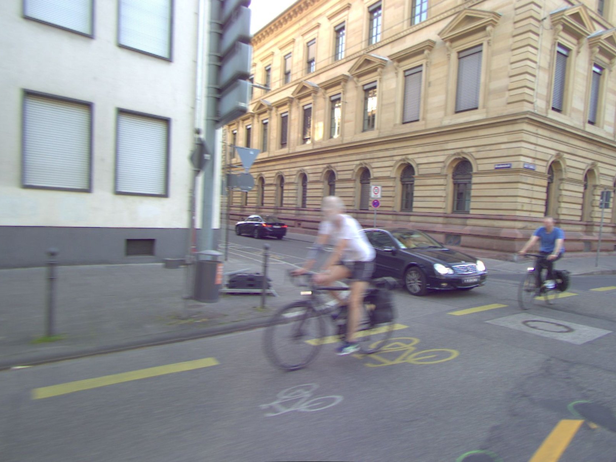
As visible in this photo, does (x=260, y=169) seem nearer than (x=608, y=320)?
No

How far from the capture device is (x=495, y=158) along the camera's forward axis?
16035 millimetres

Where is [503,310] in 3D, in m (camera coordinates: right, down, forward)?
(3.54, 1.38, 6.79)

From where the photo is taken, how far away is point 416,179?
1946 centimetres

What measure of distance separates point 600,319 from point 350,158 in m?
18.3

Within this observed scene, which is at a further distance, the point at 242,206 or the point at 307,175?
the point at 242,206

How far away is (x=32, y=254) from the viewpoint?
856 centimetres

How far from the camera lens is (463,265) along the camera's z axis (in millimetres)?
8137

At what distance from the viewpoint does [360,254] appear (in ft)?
13.8

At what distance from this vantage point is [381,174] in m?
21.4

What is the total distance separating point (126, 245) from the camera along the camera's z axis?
9.93 m

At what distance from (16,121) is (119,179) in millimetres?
2297

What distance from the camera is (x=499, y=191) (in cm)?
1588

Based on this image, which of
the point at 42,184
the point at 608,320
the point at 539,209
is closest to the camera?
the point at 608,320

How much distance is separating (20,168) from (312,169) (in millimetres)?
19898

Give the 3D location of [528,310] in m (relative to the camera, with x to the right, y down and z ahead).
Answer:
(3.99, 1.38, 6.78)

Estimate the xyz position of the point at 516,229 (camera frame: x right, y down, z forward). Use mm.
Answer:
(8632, -49, 15537)

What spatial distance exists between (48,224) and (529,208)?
17.1 meters

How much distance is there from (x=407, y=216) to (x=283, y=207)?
12663 millimetres

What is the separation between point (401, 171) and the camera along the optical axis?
21.1 meters

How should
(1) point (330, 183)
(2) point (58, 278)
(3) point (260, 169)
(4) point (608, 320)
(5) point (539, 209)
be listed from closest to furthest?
(4) point (608, 320)
(2) point (58, 278)
(5) point (539, 209)
(1) point (330, 183)
(3) point (260, 169)

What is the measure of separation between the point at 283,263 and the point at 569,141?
606 inches

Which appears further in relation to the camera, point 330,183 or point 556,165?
point 330,183
